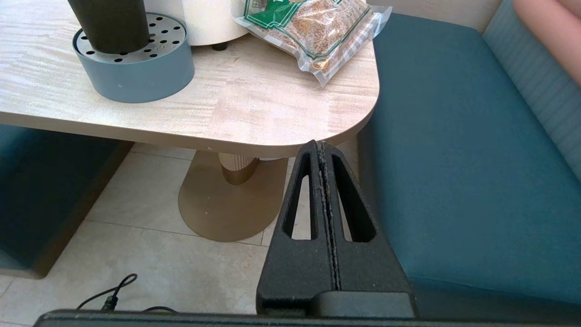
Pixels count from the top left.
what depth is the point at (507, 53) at About 1150 millimeters.
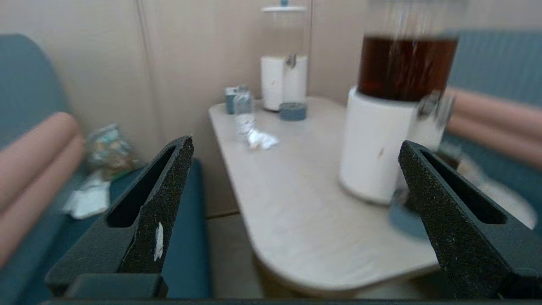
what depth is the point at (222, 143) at About 957 millimeters.
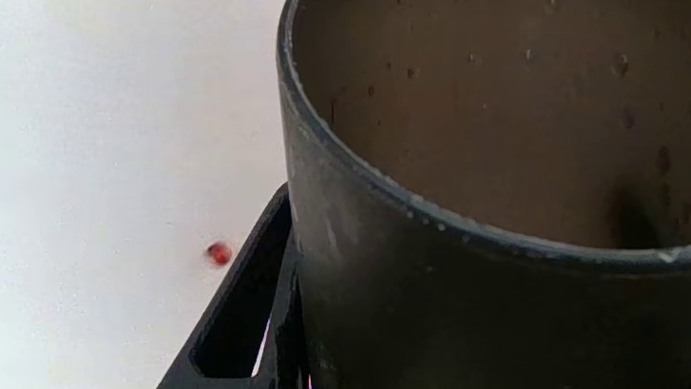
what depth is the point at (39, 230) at About 198 millimeters.
